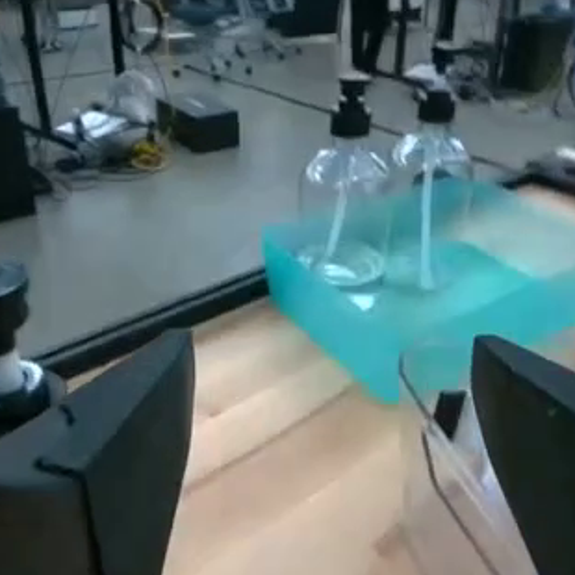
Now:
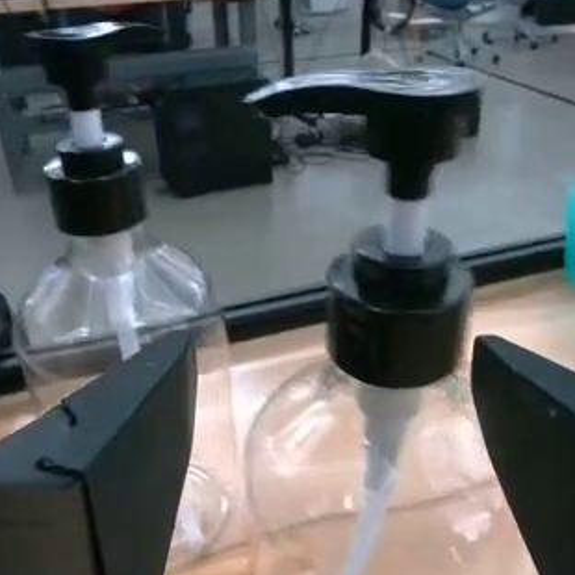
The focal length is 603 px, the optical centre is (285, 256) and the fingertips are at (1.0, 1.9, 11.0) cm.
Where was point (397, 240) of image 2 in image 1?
out of view
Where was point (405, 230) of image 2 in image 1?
[3, 375]
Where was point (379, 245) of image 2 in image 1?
out of view
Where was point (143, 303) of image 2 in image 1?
out of view
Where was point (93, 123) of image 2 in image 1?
out of view
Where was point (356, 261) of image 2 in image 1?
out of view
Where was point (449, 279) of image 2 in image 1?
[49, 393]
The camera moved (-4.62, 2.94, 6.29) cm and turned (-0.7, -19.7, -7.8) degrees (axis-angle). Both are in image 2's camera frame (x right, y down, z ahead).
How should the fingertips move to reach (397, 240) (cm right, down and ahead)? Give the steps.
Match in image 1: out of view, so can't triangulate
Depth ≈ 12.7 cm
Right of the camera = (x − centre x) × depth ÷ focal length = (397 − 285) × 12.7 ÷ 603 = 2.4 cm
Down from the camera = (y − centre y) × depth ÷ focal length = (240 − 256) × 12.7 ÷ 603 = -0.3 cm
Offset = (right, down, depth) − fingertips = (2.4, -0.3, 12.7) − (1.0, 1.9, 11.0) = (1.4, -2.2, 1.7) cm
Would closing now pinch that exact spot? no
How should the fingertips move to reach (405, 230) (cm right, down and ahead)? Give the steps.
Match in image 1: (3, 375)
Lens distortion: small
Corrected for the turn = (3, 375) rotated by (0.7, 19.7, 7.8) degrees = (217, 334)
Shift in x = 217 − 405 = -188 px
Pixels from centre = 217 − 285 = -68 px
Depth = (focal length × move right − pixels from centre × move ahead) ÷ shift = (603 × (-4.62) − (-68) × 6.29) ÷ (-188) = (-2785.86 − (-427.72)) ÷ (-188) = -2358.14 ÷ (-188) = 12.5 cm
Right of the camera = (x − centre x) × depth ÷ focal length = (405 − 285) × 12.5 ÷ 603 = 2.5 cm
Down from the camera = (y − centre y) × depth ÷ focal length = (230 − 256) × 12.5 ÷ 603 = -0.5 cm
Offset = (right, down, depth) − fingertips = (2.5, -0.5, 12.5) − (1.0, 1.9, 11.0) = (1.5, -2.4, 1.5) cm
Would closing now pinch that exact spot? no
